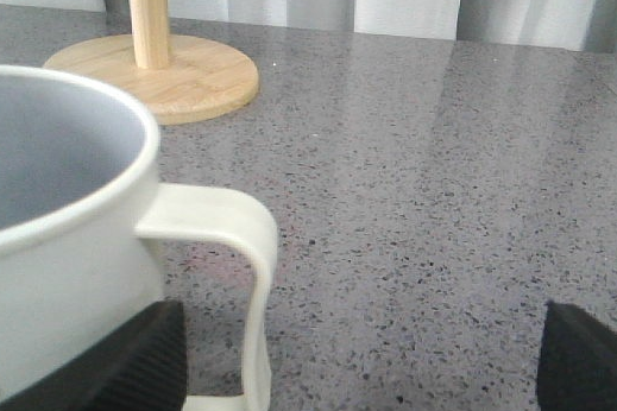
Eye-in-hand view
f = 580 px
Suppose the cup at (x=80, y=208) gets nudged to the right in the picture; would it end up more centred?
yes
In a depth visualization where nearer surfaces are drawn brighter, which would appear brighter, the cup at (x=80, y=208) or the wooden mug tree at (x=191, y=80)?
the cup
If I draw an arrow from the cup at (x=80, y=208) to the gripper, does it point right or left?
right
Which half, top or bottom, does the wooden mug tree at (x=191, y=80) occupy after the frame is given a three-quarter turn clockwise?
bottom
Consider two claims. First: the wooden mug tree at (x=191, y=80) is farther from the lens than the cup at (x=80, y=208). Second: the cup at (x=80, y=208) is farther from the lens than the wooden mug tree at (x=191, y=80). Which one is correct, the second claim or the first claim?
the first claim
